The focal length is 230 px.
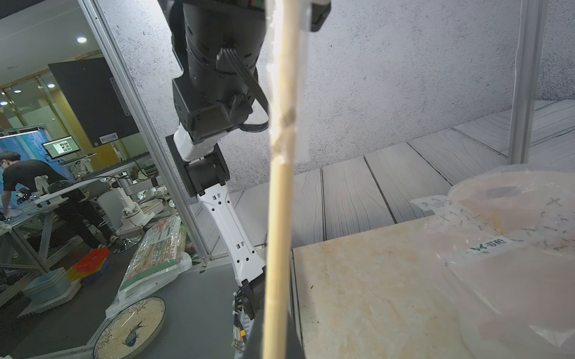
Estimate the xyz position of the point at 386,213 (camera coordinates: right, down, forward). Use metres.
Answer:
(0.315, 0.102, 0.757)

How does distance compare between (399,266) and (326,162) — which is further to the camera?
(326,162)

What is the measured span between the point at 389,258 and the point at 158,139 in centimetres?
67.8

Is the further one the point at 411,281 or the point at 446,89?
the point at 446,89

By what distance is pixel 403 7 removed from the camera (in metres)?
0.569

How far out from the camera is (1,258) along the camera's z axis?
193.1 cm

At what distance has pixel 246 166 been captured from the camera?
0.688 meters

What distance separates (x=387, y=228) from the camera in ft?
2.279

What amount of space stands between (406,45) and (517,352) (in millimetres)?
593

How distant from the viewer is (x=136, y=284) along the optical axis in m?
0.636

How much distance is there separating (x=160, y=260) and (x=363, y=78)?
0.749m

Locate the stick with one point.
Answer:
(278, 231)

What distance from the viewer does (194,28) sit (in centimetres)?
16.1

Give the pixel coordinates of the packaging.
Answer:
[298, 90]

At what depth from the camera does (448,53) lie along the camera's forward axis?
1.995ft

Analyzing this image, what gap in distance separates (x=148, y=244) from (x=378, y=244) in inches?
28.40

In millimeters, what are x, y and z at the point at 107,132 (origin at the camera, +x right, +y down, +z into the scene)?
(-536, -131, 650)

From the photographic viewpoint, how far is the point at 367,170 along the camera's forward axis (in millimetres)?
708

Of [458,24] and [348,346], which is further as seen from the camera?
[458,24]
